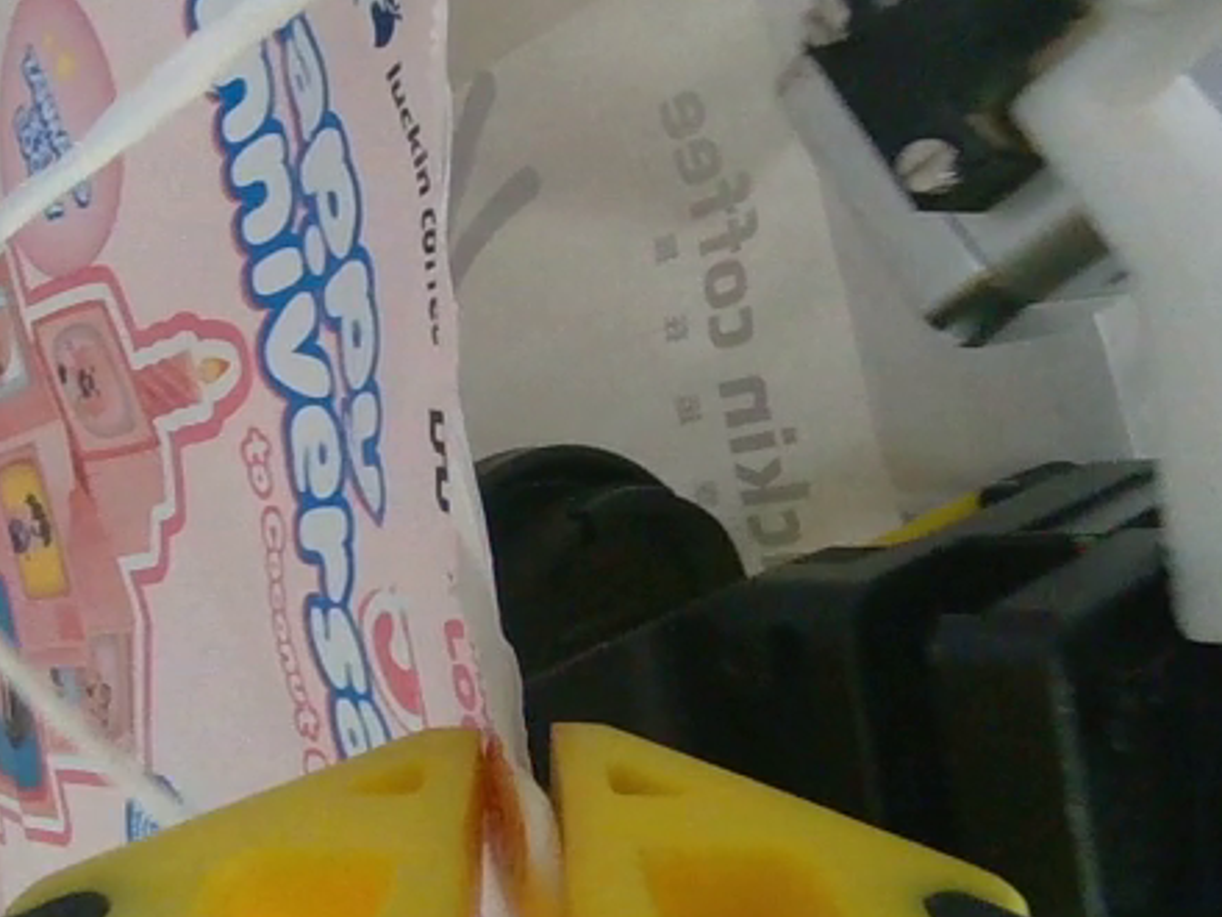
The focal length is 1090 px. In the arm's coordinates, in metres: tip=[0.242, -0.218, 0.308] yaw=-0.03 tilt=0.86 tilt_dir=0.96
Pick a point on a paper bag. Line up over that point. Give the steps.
Paper bag: pixel (168, 432)
Where the gripper would land: (10, 686)
Gap right in the image: about -0.019 m (measured in the arm's xy plane; from this camera angle, the point appears right of the landing spot)
Gap up in the image: about 0.036 m
Image right, in the arm's axes = (cos(yaw), sin(yaw)) = (cos(-0.03), sin(-0.03)) = (1.000, -0.030)
Image up, in the arm's axes = (-sin(yaw), cos(yaw)) = (0.030, 1.000)
Move = gap right * image right + gap up * image up = -0.019 * (1.000, -0.030) + 0.036 * (0.030, 1.000) = (-0.018, 0.037) m
Goal = tip + move = (0.242, -0.218) + (-0.018, 0.037) = (0.224, -0.181) m
Distance to move = sqrt((-0.018)^2 + 0.037^2) = 0.041 m
Lined up before the move (within 0.02 m)? 0.041 >= 0.02, so no
